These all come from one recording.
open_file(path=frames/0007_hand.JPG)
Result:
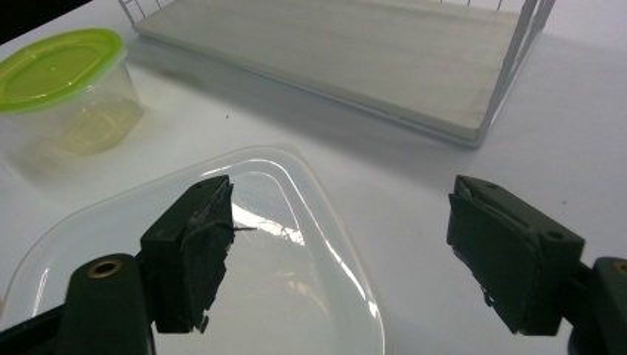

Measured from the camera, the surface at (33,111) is 9 inches away.
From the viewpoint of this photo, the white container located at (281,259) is 7 inches away.
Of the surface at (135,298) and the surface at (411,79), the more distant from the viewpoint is the surface at (411,79).
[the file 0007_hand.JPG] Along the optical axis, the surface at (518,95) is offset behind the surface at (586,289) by 7 inches.
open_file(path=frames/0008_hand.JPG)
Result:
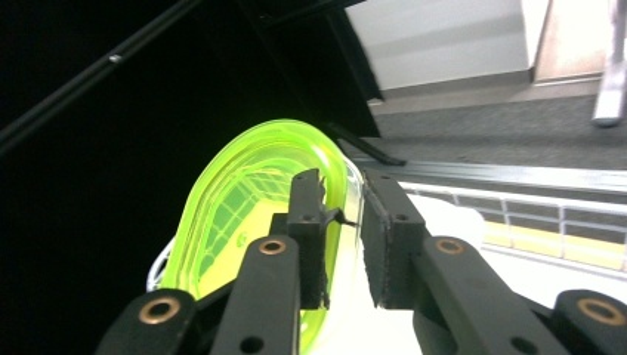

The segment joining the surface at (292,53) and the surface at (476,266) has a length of 55 inches.
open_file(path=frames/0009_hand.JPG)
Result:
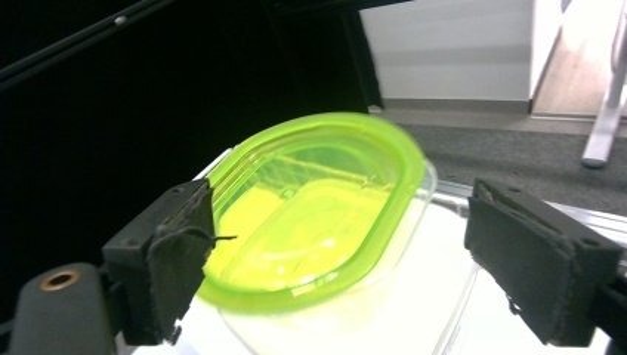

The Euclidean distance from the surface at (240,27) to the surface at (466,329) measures 46 inches.
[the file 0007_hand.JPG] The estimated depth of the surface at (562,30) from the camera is 11 inches.
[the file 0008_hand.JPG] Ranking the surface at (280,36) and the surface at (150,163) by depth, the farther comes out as the surface at (280,36).
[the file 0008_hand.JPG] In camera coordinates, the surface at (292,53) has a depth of 53 inches.
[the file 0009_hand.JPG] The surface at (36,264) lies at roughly 36 inches from the camera.
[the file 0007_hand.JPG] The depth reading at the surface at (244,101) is 11 inches.
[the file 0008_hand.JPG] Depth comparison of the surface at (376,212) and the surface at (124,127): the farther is the surface at (124,127).
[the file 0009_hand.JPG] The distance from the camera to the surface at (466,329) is 14 inches.
